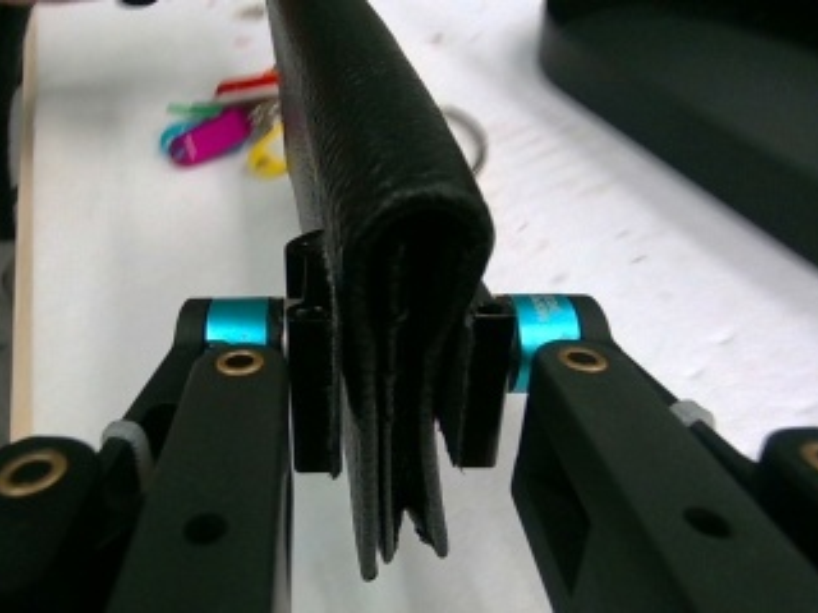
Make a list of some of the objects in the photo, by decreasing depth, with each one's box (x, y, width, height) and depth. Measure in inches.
1. colorful key tag: [166, 102, 59, 18], 11.8 in
2. colorful key tag: [215, 69, 64, 36], 11.8 in
3. metal key ring: [440, 105, 48, 71], 11.2 in
4. colorful key tag: [169, 107, 82, 59], 11.2 in
5. yellow object: [248, 123, 38, 56], 10.7 in

